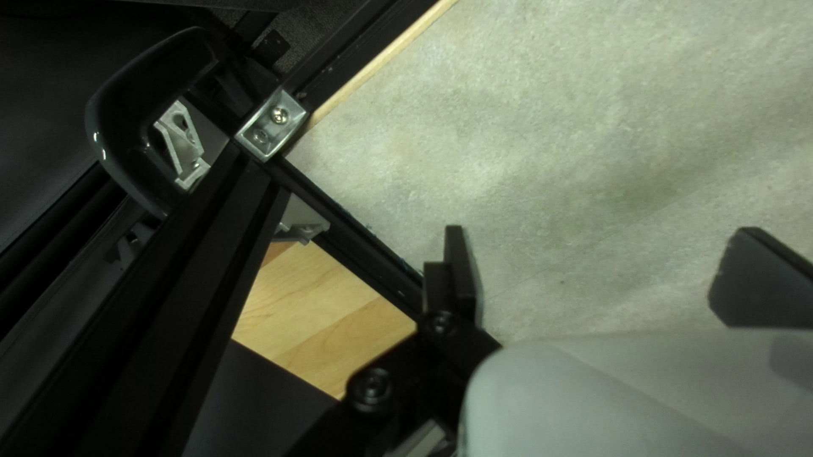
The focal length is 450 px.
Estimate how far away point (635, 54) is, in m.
0.213
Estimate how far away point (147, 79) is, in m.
0.257
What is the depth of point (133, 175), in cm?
22.6
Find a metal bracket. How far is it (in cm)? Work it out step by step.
Location: (275, 122)
Edges: (249, 150), (295, 100)
Size in the image = sqrt((295 - 249)^2 + (150 - 100)^2) = 68 px
Actual size ≈ 3.4 cm
Distance from the camera = focal length * actual size / size in the image = 450 * 3.4 / 68 = 22.5 cm
